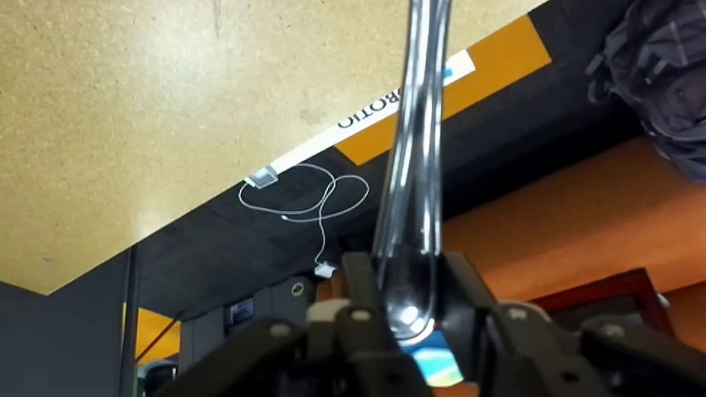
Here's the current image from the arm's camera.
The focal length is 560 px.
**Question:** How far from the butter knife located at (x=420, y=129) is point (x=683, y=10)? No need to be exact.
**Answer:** 161 centimetres

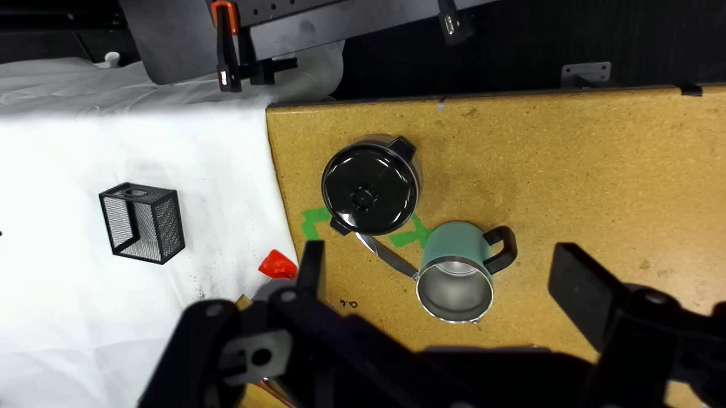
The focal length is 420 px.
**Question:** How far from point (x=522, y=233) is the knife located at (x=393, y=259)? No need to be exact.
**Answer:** 19 centimetres

